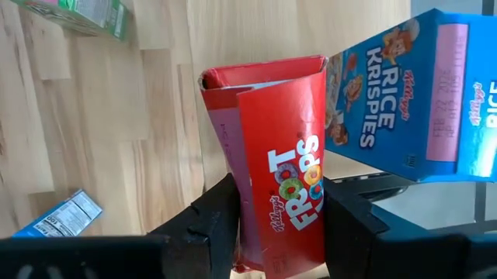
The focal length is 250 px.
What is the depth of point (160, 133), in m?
0.344
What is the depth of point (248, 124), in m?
0.069
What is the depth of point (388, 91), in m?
0.125
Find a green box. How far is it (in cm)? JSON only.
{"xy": [94, 16], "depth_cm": 24.2}
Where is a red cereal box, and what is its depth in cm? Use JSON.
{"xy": [265, 97], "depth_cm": 6.8}
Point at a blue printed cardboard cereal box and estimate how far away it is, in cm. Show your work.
Pixel: (411, 82)
Opposite edges: (411, 19), (411, 179)
Apparent span = 179 - 19 = 160 px
Real span ≈ 7.1 cm
Distance = focal length * real span / apparent span = 250 * 7.1 / 160 = 11.1 cm
